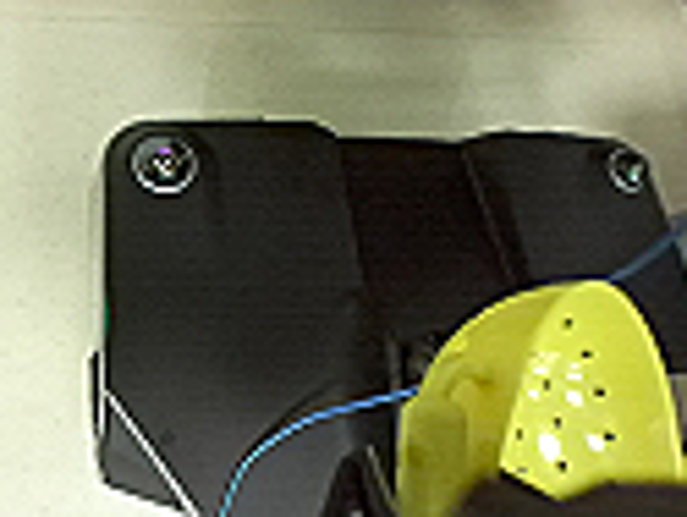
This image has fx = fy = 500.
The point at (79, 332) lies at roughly 65.7 centimeters from the camera.
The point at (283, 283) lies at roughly 44.1 centimeters from the camera.
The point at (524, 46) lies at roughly 104.1 centimeters from the camera.
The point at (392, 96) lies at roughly 91.3 centimeters from the camera.
